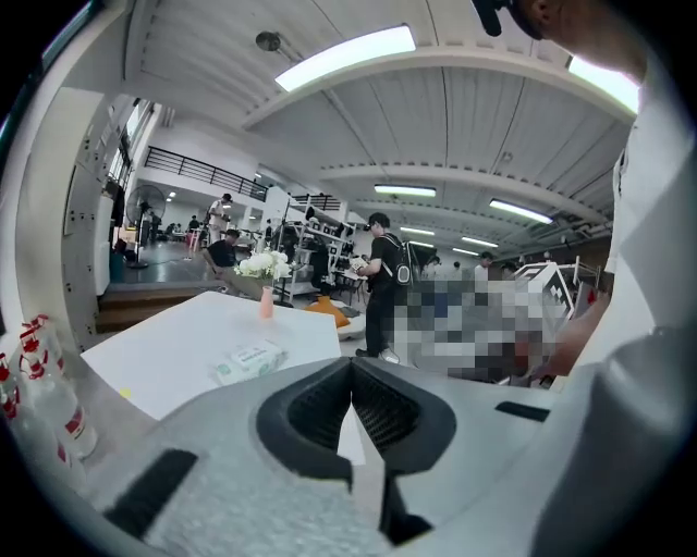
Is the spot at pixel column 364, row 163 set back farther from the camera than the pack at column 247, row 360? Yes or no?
yes

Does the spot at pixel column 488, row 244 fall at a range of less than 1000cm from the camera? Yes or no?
yes

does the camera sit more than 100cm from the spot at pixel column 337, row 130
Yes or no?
yes

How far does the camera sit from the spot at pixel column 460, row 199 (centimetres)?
316.6cm

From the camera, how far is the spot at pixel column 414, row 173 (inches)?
97.9in

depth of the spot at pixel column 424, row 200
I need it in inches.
151.6in

